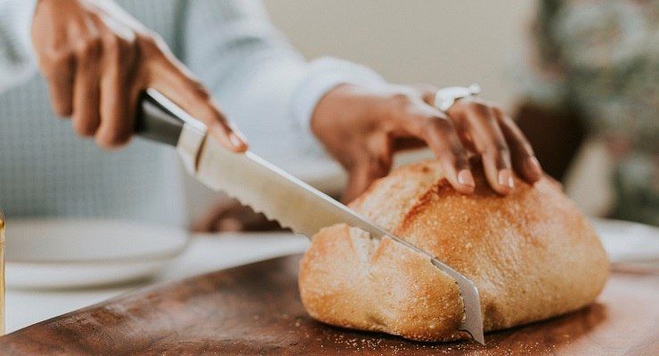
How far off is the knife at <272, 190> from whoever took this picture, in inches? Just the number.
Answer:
32.2
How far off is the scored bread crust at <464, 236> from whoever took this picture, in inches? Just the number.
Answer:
31.2
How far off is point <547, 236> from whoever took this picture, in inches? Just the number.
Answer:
32.4
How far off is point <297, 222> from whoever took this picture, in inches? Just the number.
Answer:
32.1
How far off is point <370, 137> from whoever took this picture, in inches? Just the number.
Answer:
37.9
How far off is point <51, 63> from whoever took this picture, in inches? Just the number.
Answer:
34.2
